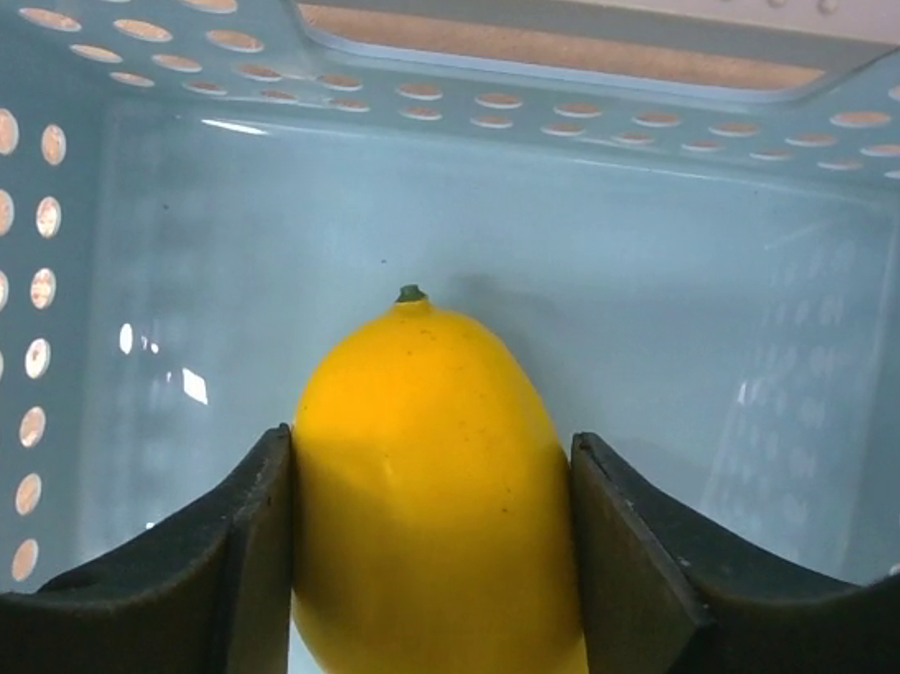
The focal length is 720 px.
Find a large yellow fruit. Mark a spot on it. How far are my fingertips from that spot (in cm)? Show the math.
Where the fingertips would meet: pixel (443, 455), depth ≈ 14.8 cm
Large yellow fruit: pixel (436, 597), depth ≈ 11.1 cm
Ahead = object depth - fingertip depth = 11.1 - 14.8 = -3.7 cm
Right of the fingertips ≈ -0.1 cm
Down from the fingertips ≈ 1.6 cm
Distance = sqrt(ahead^2 + right^2 + down^2) = sqrt((-3.7)^2 + (-0.1)^2 + 1.6^2) = 4.0 cm
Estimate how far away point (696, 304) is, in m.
0.173
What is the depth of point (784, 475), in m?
0.177
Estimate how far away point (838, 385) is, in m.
0.176
